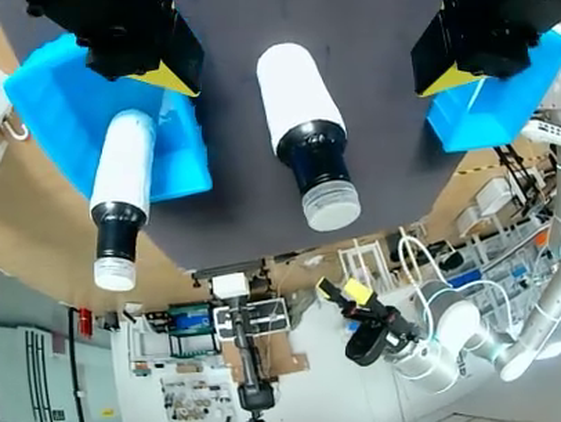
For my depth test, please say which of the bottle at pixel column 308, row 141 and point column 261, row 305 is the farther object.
Point column 261, row 305.
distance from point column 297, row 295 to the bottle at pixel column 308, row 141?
403 cm.
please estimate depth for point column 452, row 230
331 cm.
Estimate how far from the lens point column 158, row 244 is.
60 cm.
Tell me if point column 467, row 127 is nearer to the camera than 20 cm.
No.
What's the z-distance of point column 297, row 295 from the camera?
404 cm.
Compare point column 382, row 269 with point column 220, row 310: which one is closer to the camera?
Point column 382, row 269.
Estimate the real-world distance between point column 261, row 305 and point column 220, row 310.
55 cm.
